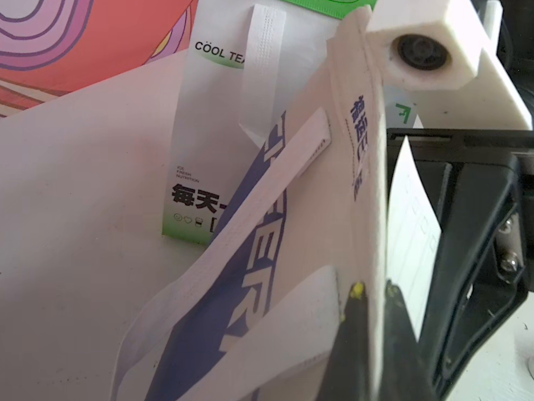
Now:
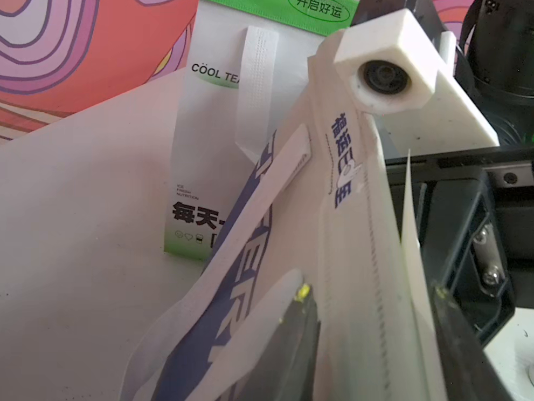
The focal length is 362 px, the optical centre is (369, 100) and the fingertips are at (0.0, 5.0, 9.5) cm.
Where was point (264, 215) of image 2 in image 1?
[276, 200]
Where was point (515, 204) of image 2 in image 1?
out of view
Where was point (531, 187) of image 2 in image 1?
out of view
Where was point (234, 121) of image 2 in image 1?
[238, 102]
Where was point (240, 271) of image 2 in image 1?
[252, 258]
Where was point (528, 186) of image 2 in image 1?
out of view
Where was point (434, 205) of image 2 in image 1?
[459, 190]
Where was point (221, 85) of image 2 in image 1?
[225, 64]
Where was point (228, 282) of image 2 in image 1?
[236, 268]
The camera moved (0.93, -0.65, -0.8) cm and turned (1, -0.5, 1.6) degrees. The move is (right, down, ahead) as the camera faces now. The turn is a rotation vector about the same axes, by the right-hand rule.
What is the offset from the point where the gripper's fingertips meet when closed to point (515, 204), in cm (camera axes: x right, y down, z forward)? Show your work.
Match in image 1: out of view, so can't triangulate
Depth: about 16.5 cm
Right of the camera: about 6.7 cm
Down from the camera: about 4.4 cm
From the fingertips = (right, down, depth) - fingertips = (6.7, 4.4, 16.5) - (0.0, 5.0, 9.5) = (6.7, -0.6, 7.0) cm
If I closed now, would that point be between the fingertips? no
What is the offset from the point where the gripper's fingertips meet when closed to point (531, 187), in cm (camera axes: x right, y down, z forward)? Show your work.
Match in image 1: out of view, so can't triangulate
Depth: about 16.2 cm
Right of the camera: about 7.3 cm
Down from the camera: about 3.6 cm
From the fingertips = (right, down, depth) - fingertips = (7.3, 3.6, 16.2) - (0.0, 5.0, 9.5) = (7.3, -1.4, 6.7) cm
If I closed now, would that point be between the fingertips? no
